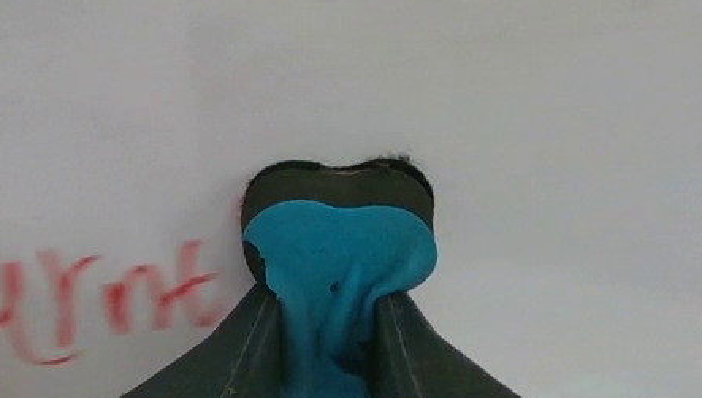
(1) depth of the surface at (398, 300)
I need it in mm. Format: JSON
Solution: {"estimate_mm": 126}
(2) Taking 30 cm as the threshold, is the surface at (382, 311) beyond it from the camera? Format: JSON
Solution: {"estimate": false}
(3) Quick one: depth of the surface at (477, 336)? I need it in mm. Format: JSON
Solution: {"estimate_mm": 163}
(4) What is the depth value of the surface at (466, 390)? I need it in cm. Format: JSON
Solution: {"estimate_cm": 9}
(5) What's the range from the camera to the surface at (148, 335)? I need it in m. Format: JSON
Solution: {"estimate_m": 0.16}
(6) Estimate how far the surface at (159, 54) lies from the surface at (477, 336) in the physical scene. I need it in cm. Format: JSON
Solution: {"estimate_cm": 10}
